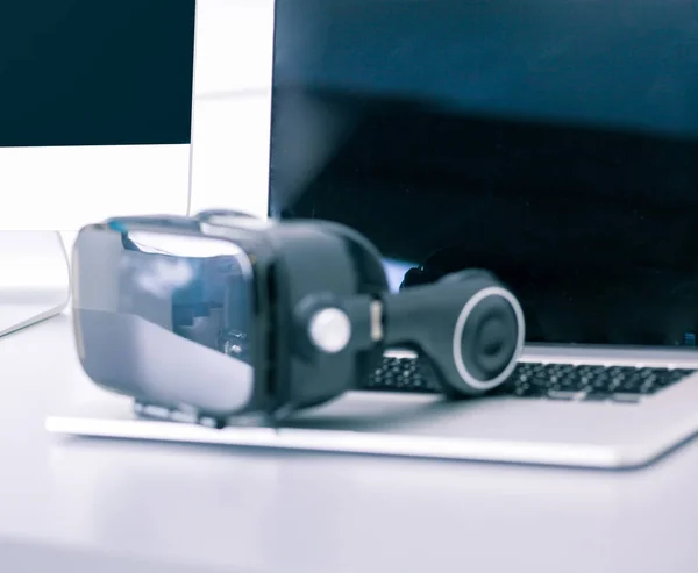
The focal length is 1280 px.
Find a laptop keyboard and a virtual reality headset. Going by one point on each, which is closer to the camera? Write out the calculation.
Laptop keyboard: pixel (541, 380), depth ≈ 82.8 cm
Virtual reality headset: pixel (271, 316), depth ≈ 67.2 cm
Depths: 67.2 < 82.8
Closer: virtual reality headset
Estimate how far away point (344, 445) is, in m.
0.691
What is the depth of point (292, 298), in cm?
67.7
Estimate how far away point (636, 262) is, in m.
1.060
